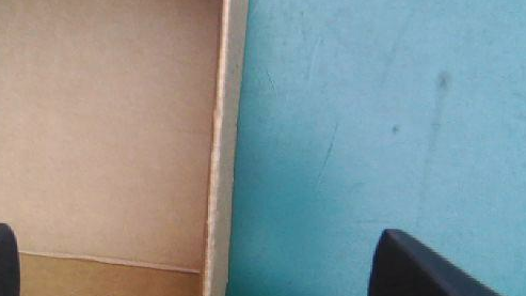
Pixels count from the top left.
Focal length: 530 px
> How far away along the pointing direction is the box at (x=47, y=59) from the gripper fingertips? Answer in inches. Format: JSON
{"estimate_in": 8.8}
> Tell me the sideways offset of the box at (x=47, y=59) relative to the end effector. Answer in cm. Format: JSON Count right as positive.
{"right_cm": -9.1}
